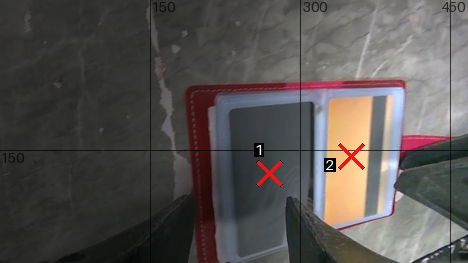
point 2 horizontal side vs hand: right
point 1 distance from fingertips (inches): 1.3
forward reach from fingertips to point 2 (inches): 2.1
